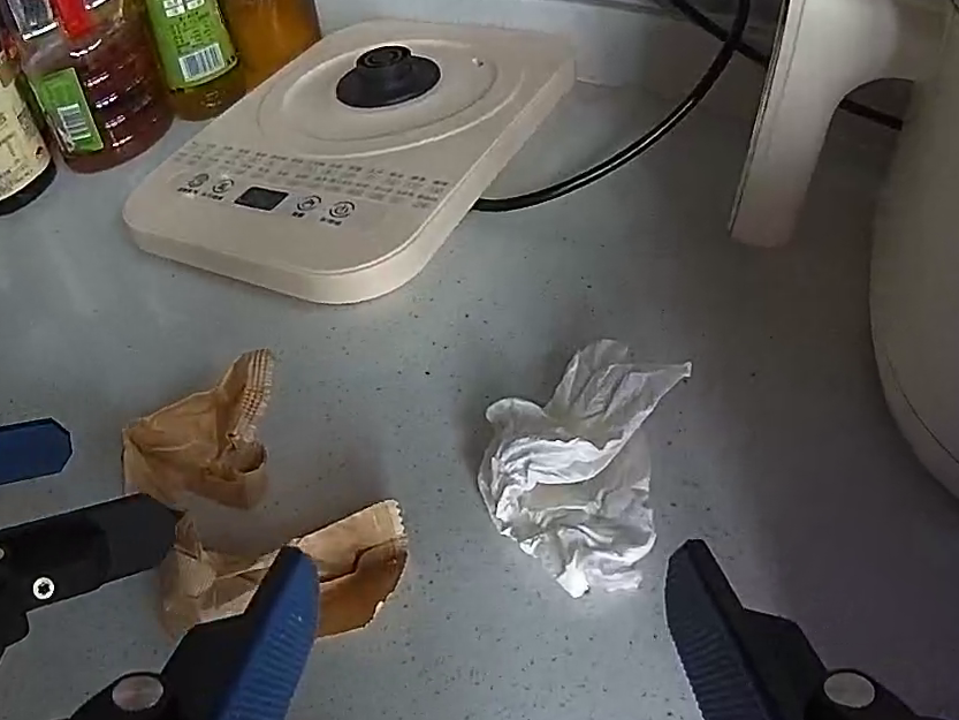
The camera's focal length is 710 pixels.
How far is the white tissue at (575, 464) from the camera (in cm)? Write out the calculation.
Actual span ≈ 4.8 cm
Edges: (490, 446), (648, 480)
Span in the image = √((648 - 490)² + (480 - 446)²) = 162 px
Distance from the camera = focal length · actual span / span in the image = 710 · 4.8 / 162 = 21.0 cm
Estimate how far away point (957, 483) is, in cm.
18.7
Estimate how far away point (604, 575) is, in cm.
19.8
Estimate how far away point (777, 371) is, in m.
0.245
